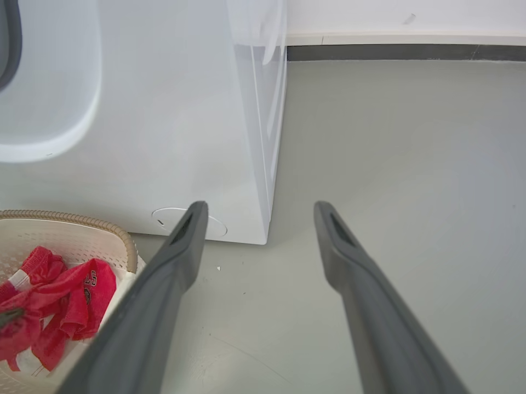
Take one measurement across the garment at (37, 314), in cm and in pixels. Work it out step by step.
True size: about 12.4 cm
Edge pixels: (6, 282), (65, 342)
Size in pixels = sqrt((65 - 6)^2 + (342 - 282)^2) = 84 px
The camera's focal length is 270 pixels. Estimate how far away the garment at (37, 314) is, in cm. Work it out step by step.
Depth = focal length * true size / size in pixels = 270 * 12.4 / 84 = 39.9 cm
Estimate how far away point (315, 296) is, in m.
0.43
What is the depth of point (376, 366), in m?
0.06
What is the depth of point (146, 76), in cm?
19.5
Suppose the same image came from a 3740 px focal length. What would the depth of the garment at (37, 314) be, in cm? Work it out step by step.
Depth = focal length * true size / size in pixels = 3740 * 12.4 / 84 = 552.1 cm
